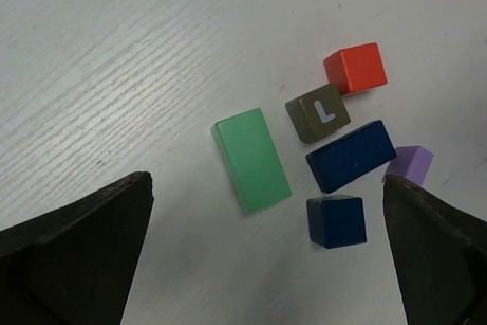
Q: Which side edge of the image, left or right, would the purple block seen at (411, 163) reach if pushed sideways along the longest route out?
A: left
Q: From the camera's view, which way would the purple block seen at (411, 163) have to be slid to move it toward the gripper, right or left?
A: left
